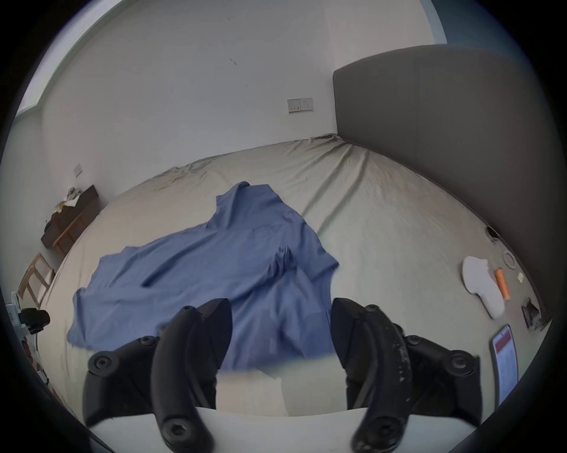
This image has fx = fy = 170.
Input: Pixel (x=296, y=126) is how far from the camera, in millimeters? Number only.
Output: 1055
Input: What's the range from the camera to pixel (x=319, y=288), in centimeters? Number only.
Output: 22.8
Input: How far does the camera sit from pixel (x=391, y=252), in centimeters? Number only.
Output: 25.8
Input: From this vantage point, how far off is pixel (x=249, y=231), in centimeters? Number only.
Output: 35.2
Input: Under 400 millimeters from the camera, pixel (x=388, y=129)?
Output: No
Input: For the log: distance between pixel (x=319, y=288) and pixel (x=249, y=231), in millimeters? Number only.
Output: 192
